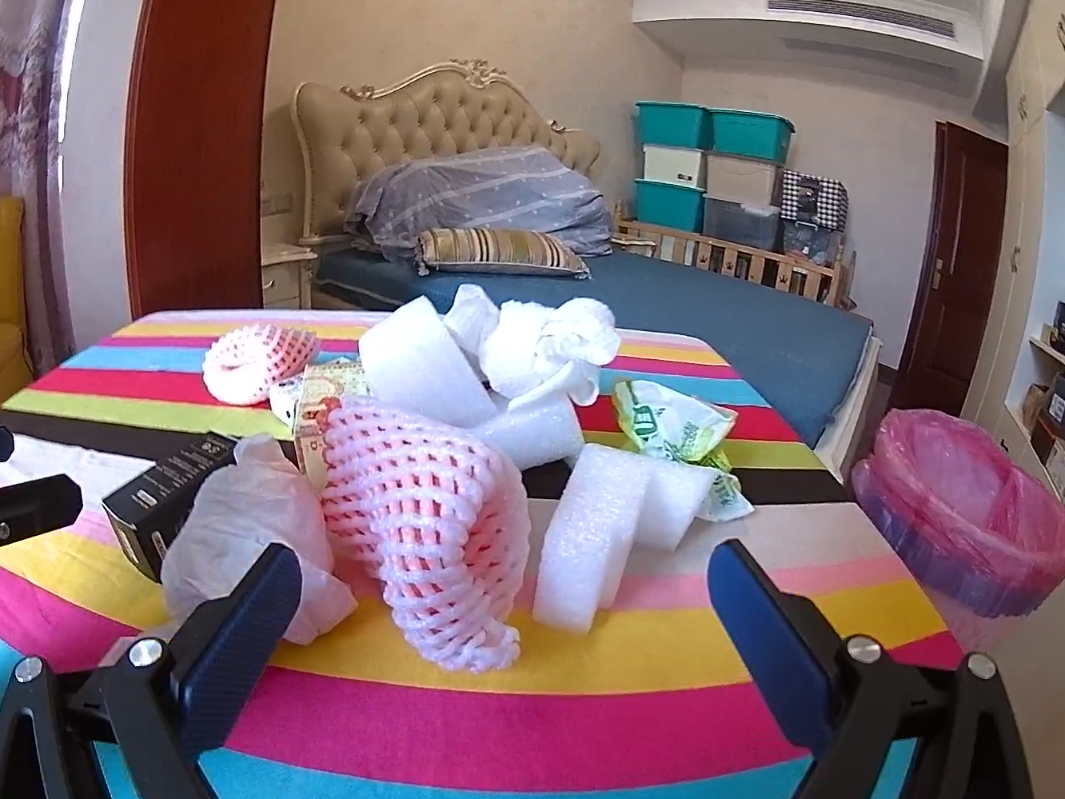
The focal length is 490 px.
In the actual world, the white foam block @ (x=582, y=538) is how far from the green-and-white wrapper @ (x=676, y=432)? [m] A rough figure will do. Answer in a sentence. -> As the crow flies, the white foam block @ (x=582, y=538) to the green-and-white wrapper @ (x=676, y=432) is 0.11 meters.
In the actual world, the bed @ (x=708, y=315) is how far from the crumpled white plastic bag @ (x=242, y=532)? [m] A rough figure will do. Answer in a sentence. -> As the crow flies, the bed @ (x=708, y=315) to the crumpled white plastic bag @ (x=242, y=532) is 1.41 meters.
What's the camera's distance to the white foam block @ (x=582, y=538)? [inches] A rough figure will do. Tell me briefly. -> The depth of the white foam block @ (x=582, y=538) is 8 inches.
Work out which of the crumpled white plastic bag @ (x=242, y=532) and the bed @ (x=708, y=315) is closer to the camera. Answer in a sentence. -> Comparing how far the crumpled white plastic bag @ (x=242, y=532) and the bed @ (x=708, y=315) are from the camera, the nearer is the crumpled white plastic bag.
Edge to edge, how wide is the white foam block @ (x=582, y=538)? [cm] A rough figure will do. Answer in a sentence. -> Side to side, the width of the white foam block @ (x=582, y=538) is about 4 centimeters.
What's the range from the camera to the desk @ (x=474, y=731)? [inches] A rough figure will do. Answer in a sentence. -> The estimated depth of the desk @ (x=474, y=731) from the camera is 6 inches.
